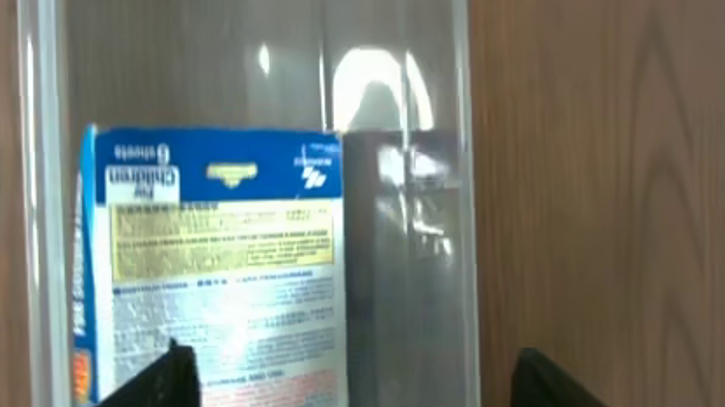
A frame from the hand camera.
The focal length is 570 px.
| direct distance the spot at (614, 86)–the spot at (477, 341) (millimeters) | 196 |
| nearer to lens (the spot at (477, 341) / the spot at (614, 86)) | spot at (477, 341) |
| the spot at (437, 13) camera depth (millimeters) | 308 |
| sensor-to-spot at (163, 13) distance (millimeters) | 238 |
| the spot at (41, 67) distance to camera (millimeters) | 216 |
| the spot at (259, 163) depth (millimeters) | 229 |
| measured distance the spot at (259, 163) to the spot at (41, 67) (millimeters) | 92 |
